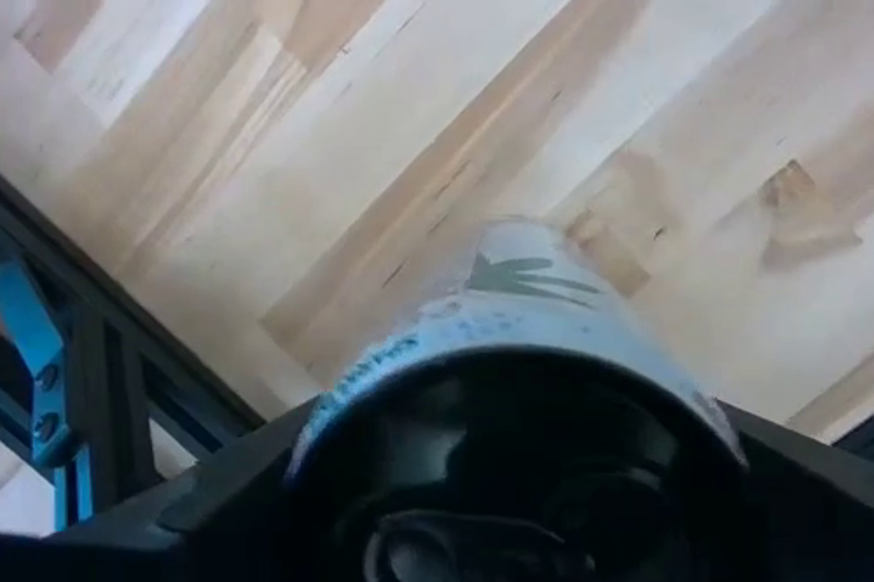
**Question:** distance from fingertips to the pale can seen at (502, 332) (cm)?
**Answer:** 5.4

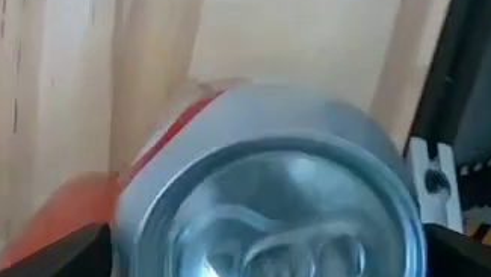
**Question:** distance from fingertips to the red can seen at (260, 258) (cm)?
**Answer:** 1.8

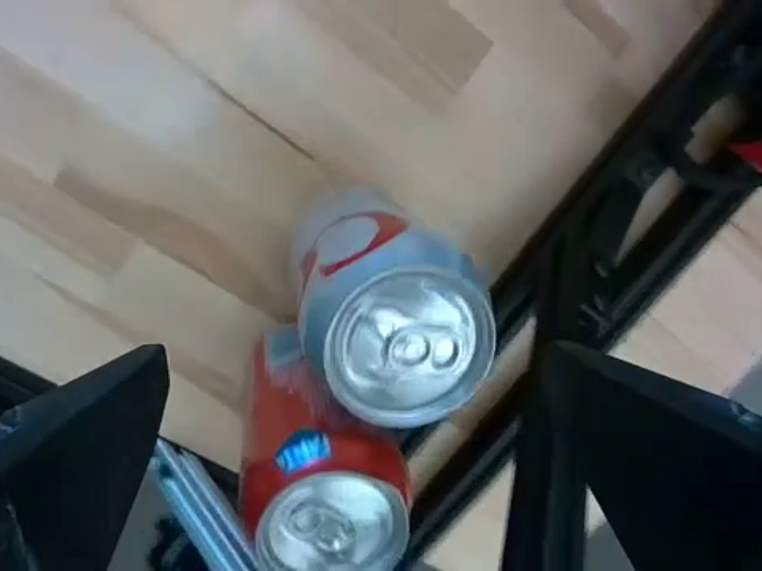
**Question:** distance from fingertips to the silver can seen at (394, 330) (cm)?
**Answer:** 5.0

